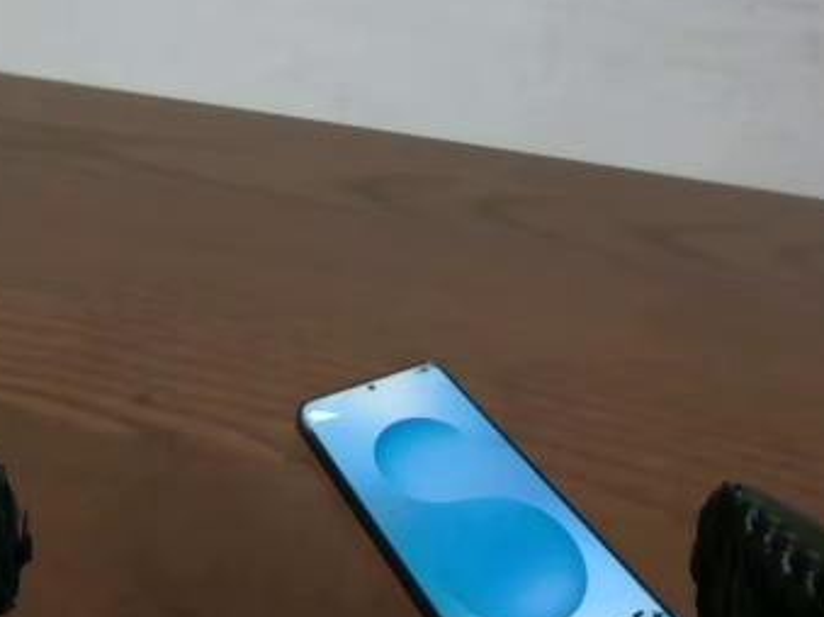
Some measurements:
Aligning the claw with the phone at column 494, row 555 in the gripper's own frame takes 49 millimeters right and 151 millimeters down.
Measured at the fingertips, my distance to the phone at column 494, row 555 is 208 millimeters.
